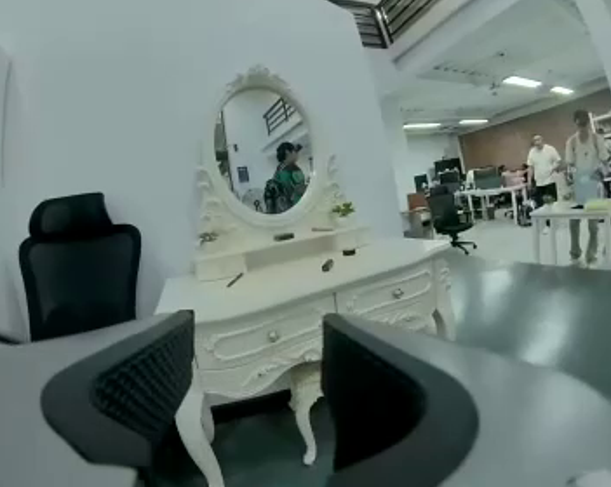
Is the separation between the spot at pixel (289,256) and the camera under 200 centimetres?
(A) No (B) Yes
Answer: B
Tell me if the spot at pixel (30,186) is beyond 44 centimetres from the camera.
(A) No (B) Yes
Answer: B
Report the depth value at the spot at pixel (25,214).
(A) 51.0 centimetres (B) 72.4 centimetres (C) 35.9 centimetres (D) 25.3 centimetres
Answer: B
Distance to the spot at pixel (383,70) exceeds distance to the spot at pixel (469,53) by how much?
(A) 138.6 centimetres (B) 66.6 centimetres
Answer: B
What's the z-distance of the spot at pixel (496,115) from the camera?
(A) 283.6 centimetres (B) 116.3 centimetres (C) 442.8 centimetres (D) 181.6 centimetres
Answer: C
